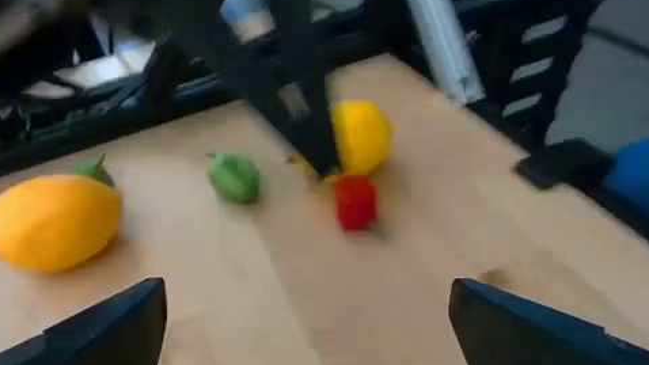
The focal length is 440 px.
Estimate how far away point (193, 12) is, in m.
0.104
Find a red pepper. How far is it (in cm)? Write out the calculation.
Position in the image: (353, 187)
Edges: (355, 175), (355, 231)
Span in pixels = 231 - 175 = 56 px
Real span ~ 3.4 cm
Depth = focal length * real span / span in pixels = 440 * 3.4 / 56 = 26.7 cm
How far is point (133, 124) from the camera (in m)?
0.376
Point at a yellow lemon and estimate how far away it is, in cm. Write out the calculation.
Position in the image: (54, 217)
Edges: (51, 175), (51, 272)
Span in pixels = 272 - 175 = 97 px
Real span ~ 5.7 cm
Depth = focal length * real span / span in pixels = 440 * 5.7 / 97 = 25.9 cm
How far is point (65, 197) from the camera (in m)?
0.253
